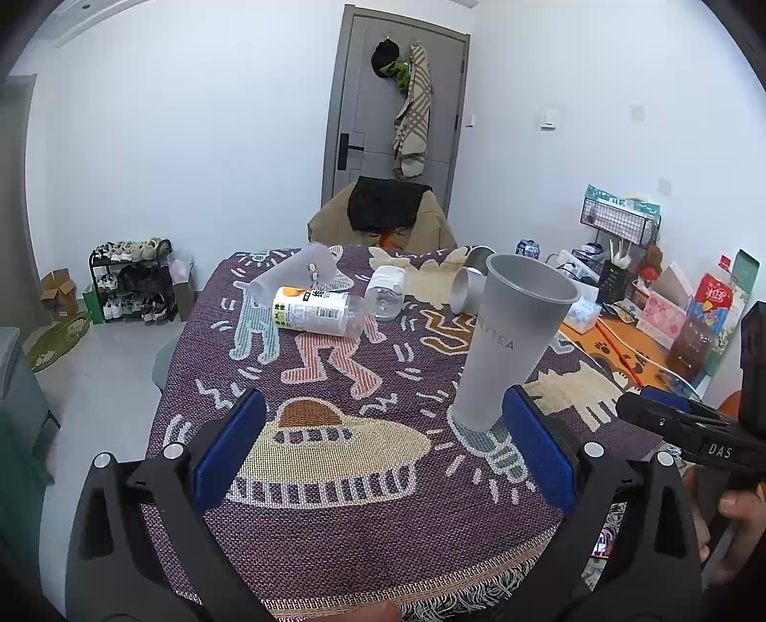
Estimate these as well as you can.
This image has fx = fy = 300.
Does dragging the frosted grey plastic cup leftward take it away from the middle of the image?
no
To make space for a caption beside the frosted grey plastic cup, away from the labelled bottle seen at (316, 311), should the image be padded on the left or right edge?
right
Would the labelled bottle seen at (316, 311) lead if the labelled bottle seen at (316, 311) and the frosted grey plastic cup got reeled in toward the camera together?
no
